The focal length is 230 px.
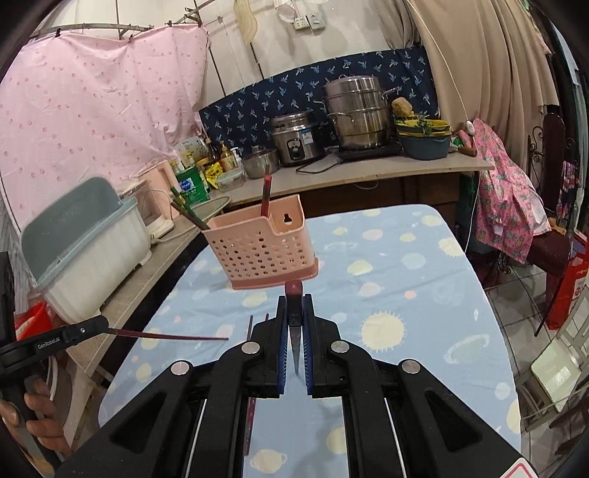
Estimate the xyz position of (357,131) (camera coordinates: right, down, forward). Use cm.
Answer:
(25.5, -48.3, 83.8)

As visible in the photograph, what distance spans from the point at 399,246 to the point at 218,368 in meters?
0.43

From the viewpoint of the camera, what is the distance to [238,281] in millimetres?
458

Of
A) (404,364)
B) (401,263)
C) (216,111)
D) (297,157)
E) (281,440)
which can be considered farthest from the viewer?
(216,111)

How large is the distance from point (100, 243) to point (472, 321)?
76.7cm

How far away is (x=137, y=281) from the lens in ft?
1.64

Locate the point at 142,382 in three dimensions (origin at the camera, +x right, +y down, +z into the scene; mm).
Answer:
(-288, 255, 300)

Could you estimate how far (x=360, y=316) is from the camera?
12.66 inches

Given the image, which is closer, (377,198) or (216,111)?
(377,198)

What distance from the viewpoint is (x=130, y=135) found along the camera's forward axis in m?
0.74

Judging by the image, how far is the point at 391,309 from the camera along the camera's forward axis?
31.3cm

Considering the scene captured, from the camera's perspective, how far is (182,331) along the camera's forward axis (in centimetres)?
39.8

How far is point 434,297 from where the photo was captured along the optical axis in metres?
0.30

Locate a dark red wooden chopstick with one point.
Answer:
(249, 423)

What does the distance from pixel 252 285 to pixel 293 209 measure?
6.90 inches

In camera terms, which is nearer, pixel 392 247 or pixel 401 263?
pixel 401 263

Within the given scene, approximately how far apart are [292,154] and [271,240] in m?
0.78

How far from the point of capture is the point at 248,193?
915 millimetres
